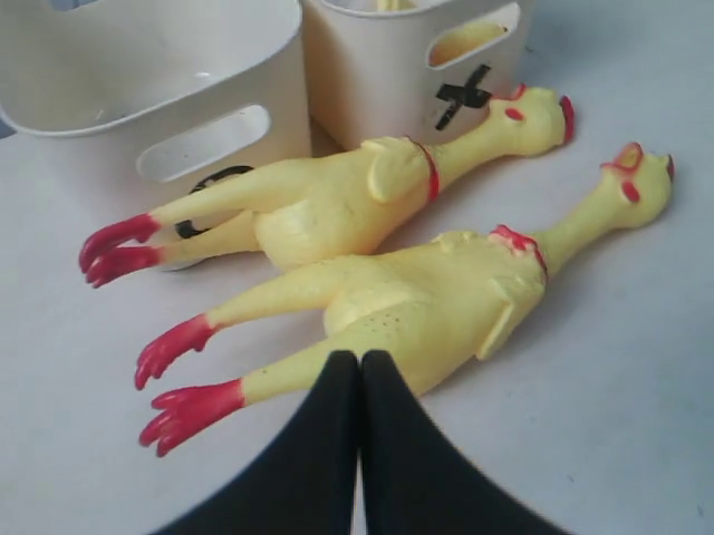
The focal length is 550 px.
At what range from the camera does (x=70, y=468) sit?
31.8 centimetres

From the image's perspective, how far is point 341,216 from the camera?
326mm

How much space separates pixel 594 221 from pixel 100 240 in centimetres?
29.1

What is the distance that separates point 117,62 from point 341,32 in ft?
0.83

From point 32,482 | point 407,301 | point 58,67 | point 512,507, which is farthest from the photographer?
point 58,67

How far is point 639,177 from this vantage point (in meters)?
0.36

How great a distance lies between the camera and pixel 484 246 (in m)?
0.32

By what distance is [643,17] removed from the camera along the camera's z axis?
0.55m

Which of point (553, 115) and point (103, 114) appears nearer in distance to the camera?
point (553, 115)

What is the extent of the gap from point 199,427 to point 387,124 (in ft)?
0.82

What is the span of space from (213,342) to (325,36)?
0.698 ft

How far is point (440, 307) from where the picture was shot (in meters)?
0.28

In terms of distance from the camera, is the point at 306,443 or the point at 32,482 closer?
the point at 306,443

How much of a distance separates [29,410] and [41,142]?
0.17m

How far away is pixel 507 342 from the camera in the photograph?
1.123 ft

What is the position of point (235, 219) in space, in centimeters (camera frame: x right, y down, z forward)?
(-8.0, -1.6, 36.5)

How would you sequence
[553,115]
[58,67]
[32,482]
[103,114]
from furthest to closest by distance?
[103,114] > [58,67] > [553,115] > [32,482]

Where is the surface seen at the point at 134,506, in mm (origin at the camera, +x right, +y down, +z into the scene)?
(-121, 144, 303)

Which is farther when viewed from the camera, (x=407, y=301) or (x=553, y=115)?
(x=553, y=115)

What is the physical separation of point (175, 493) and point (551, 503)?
201mm

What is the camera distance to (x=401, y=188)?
344 millimetres

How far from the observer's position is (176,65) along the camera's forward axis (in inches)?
20.47

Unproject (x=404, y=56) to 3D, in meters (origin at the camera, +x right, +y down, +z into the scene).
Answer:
(0.031, -0.118, 0.350)
